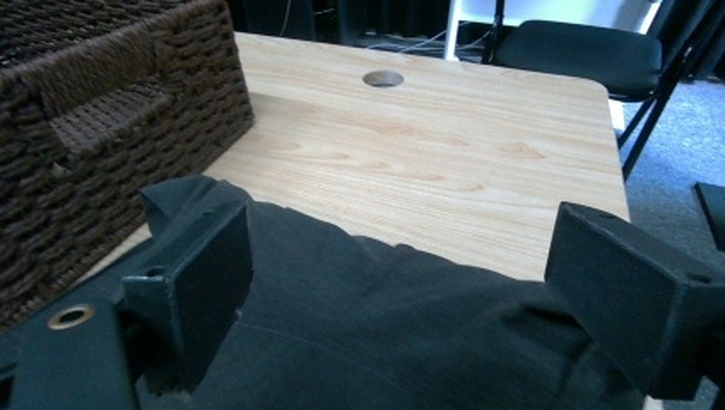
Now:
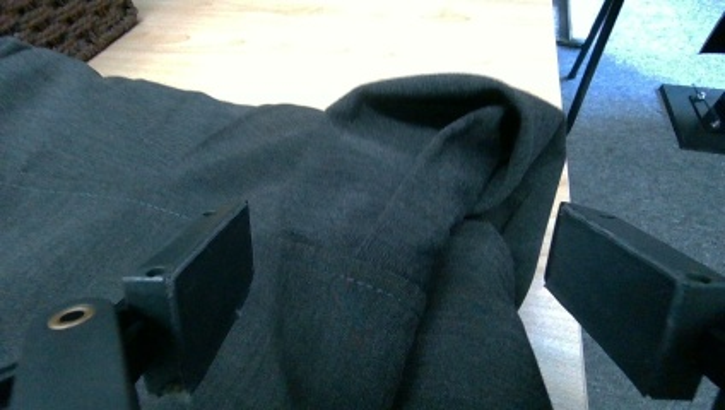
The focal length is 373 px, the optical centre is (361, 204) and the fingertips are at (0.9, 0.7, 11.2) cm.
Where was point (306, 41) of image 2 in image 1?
[401, 164]
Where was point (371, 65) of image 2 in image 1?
[458, 201]
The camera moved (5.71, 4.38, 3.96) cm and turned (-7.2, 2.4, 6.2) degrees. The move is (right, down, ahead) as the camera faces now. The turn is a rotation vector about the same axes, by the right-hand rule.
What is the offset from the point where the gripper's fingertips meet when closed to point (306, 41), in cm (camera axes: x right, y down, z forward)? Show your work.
Same point in image 1: (401, 164)
Lens distortion: small
Without the rotation = (401, 164) rotated by (7.2, -2.4, -6.2) degrees = (379, 113)
Disparity in x = 379 − 306 = 73 px
Pixels from centre = 379 − 361 = 18 px
Depth = (focal length × move right − pixels from centre × move ahead) ÷ disparity = (373 × 5.71 − 18 × 3.96) ÷ 73 = (2129.83 − 71.28) ÷ 73 = 2058.55 ÷ 73 = 28.2 cm
Right of the camera = (x − centre x) × depth ÷ focal length = (306 − 361) × 28.2 ÷ 373 = -4.2 cm
Down from the camera = (y − centre y) × depth ÷ focal length = (41 − 204) × 28.2 ÷ 373 = -12.3 cm
From the fingertips = (right, down, depth) − fingertips = (-4.2, -12.3, 28.2) − (0.9, 0.7, 11.2) = (-5.1, -13.0, 17.0) cm
Would closing now pinch that exact spot? no
